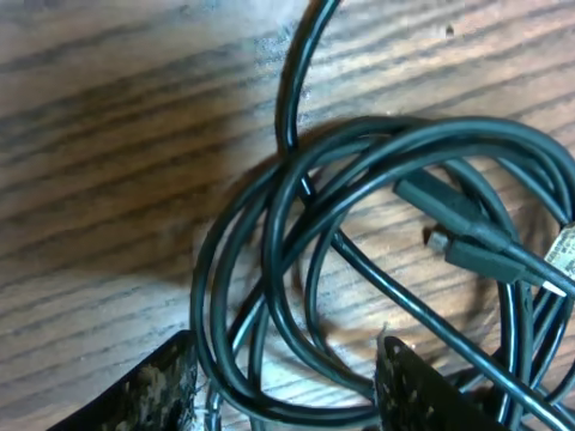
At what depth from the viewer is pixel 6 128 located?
9.0 cm

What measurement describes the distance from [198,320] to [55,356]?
41 millimetres

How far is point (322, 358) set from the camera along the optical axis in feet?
0.402

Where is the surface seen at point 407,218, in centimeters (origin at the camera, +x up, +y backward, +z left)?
(-0.1, -12.1, -3.8)

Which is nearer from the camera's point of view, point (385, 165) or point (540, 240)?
point (385, 165)

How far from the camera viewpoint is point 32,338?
0.348 feet

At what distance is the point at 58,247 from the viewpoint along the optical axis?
3.94 inches

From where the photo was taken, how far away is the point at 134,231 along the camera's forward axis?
0.339 feet

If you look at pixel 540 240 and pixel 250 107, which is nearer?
pixel 250 107

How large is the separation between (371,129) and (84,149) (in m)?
0.073

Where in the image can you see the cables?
(449, 222)

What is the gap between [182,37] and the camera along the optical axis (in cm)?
9.2

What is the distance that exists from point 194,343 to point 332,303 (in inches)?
1.91

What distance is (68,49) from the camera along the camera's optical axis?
88mm

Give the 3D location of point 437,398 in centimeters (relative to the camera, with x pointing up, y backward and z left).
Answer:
(-3.0, -6.3, -2.5)

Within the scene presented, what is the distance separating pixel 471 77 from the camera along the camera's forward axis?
111mm

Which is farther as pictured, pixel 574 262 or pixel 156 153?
pixel 574 262

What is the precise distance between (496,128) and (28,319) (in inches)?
5.39
